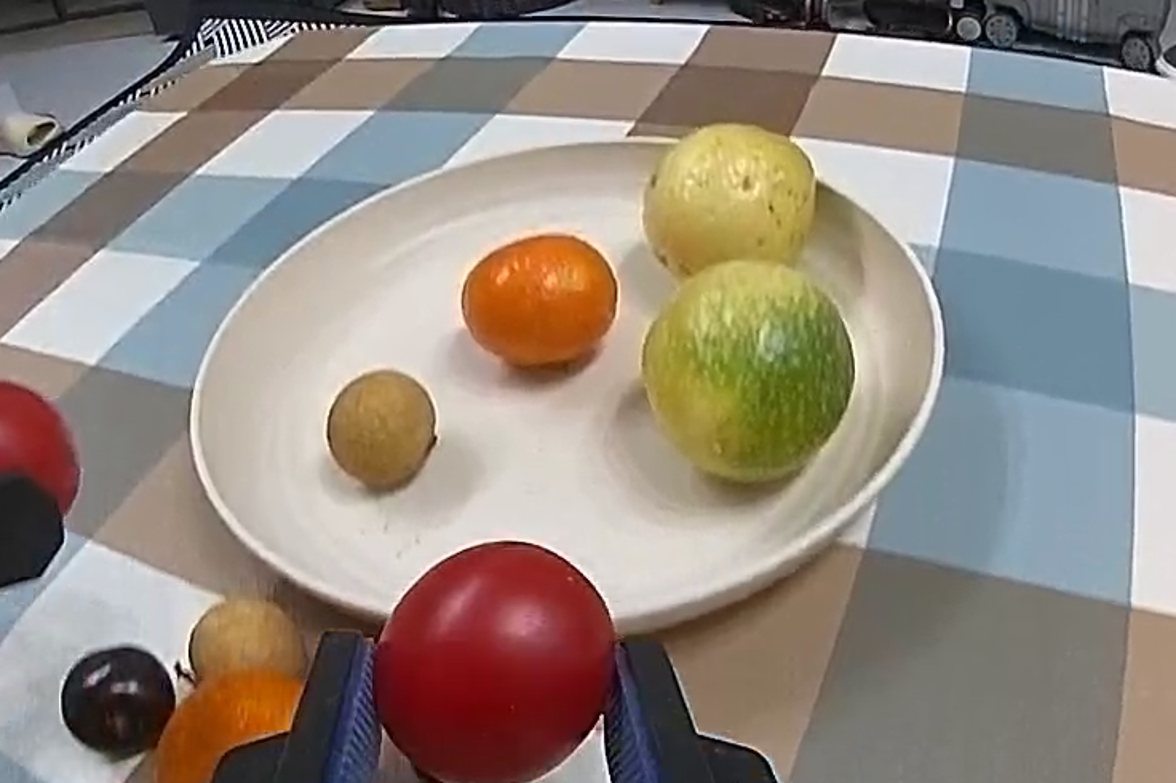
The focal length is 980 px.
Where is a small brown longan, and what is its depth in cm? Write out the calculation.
Position in the image: (382, 429)
Edge pixels: (343, 473), (420, 383)
Apparent size = √((420 - 343)² + (473 - 383)²) = 118 px
Actual size ≈ 3.1 cm
Depth = focal length · actual size / apparent size = 980 · 3.1 / 118 = 25.7 cm
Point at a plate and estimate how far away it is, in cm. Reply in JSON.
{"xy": [571, 507], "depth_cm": 24.8}
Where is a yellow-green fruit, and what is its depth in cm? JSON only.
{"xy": [750, 369], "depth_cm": 20.9}
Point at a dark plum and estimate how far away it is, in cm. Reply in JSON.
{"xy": [117, 695], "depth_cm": 20.5}
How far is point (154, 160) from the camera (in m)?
0.49
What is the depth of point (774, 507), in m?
0.23
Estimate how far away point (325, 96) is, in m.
0.50
